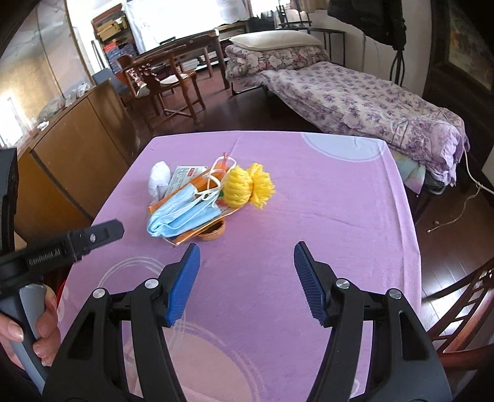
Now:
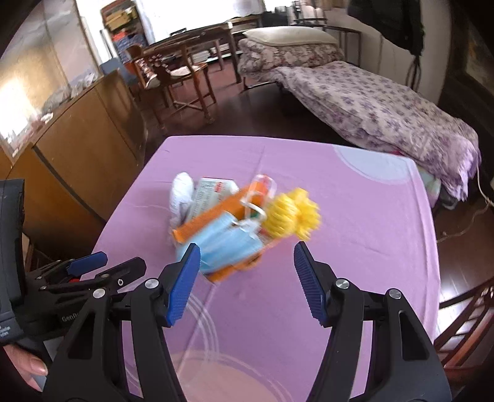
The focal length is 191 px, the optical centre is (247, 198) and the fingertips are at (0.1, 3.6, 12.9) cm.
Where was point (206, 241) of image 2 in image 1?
[171, 209]
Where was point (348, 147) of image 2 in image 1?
[316, 133]
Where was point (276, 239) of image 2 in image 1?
[234, 207]
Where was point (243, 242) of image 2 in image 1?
[204, 210]
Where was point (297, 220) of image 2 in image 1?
[250, 188]
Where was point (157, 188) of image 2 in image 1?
[142, 180]
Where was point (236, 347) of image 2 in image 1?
[202, 315]
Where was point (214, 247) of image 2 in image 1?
[179, 215]
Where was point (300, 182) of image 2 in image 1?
[268, 165]
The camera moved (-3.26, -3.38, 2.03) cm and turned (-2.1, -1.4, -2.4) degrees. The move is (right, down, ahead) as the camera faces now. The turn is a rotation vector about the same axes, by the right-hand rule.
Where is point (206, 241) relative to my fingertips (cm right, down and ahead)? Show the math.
Match in image 1: (171, 209)
Lens distortion: small
Corrected for the turn = (171, 209) rotated by (2.1, 1.4, 2.4) degrees = (176, 199)
Shift in y = 199 − 241 = -42 px
Pixels from centre = 199 − 198 = 1 px
Depth = (focal length × move down − pixels from centre × move ahead) / shift = (191 × (-3.38) − 1 × 2.03) / (-42) = (-645.58 − 2.03) / (-42) = -647.61 / (-42) = 15.4 cm
Right of the camera ≈ -3.5 cm
Down from the camera ≈ 3.6 cm
Offset = (right, down, depth) − fingertips = (-3.5, 3.6, 15.4) − (0.1, 3.6, 12.9) = (-3.6, 0.0, 2.5) cm
Between the fingers? no
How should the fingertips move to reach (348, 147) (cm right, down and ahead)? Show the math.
Match in image 1: (316, 133)
Lens distortion: too large to triangulate
Depth by eye ≈ 26.8 cm
Right of the camera ≈ 16.2 cm
Down from the camera ≈ -8.2 cm
Offset = (right, down, depth) − fingertips = (16.2, -8.2, 26.8) − (0.1, 3.6, 12.9) = (16.1, -11.8, 13.9) cm
Between the fingers? no
